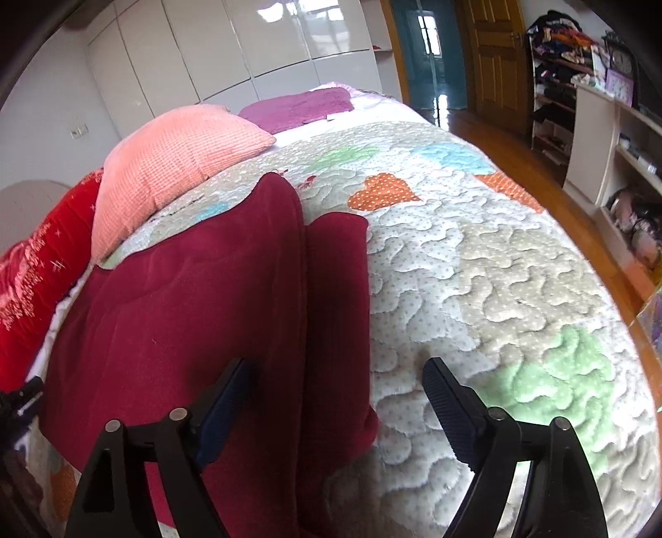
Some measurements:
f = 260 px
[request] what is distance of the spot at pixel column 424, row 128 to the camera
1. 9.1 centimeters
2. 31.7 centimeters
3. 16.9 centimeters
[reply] 2
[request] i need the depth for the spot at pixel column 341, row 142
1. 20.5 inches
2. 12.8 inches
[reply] 2
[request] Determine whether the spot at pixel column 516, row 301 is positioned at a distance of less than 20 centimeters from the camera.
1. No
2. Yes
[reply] 2
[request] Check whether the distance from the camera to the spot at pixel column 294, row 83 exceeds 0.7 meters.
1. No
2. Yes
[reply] 2
